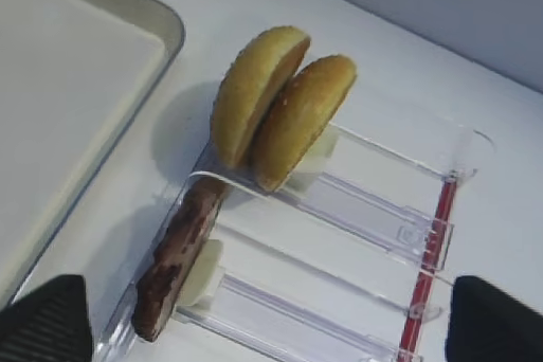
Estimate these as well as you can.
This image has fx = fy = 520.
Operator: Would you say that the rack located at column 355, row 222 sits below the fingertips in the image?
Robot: No.
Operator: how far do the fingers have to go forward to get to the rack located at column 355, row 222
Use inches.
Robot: 9.2 inches along the approach axis.
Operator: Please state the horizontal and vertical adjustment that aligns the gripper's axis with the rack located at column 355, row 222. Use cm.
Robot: It's 6.0 centimetres right and 7.9 centimetres down in the gripper's frame.
